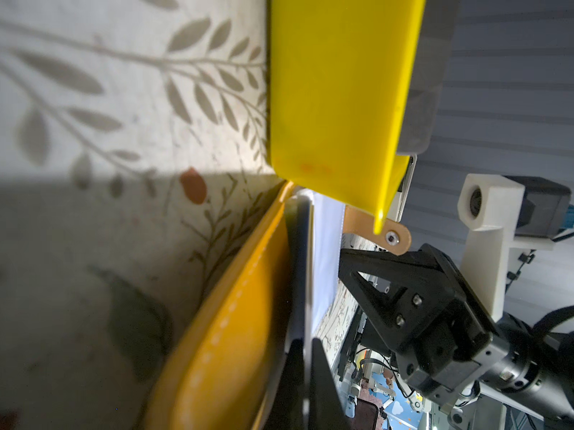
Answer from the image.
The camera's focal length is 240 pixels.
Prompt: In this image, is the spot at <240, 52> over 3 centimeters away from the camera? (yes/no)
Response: yes

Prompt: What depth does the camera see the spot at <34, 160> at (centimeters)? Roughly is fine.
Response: Approximately 4 centimeters.

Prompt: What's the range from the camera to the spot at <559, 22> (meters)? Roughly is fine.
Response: The spot at <559, 22> sits about 0.42 meters away.

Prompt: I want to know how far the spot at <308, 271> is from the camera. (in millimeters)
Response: Estimated at 93 millimeters.

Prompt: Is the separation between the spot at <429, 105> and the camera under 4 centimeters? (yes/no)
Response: no

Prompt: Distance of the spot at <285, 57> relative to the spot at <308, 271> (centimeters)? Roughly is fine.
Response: Around 7 centimeters, point to point.

